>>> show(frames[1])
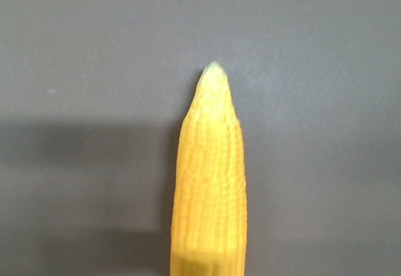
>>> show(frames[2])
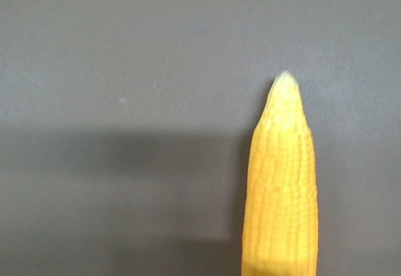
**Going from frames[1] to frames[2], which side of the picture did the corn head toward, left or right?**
right

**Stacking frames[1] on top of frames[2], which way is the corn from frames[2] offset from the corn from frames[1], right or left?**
right

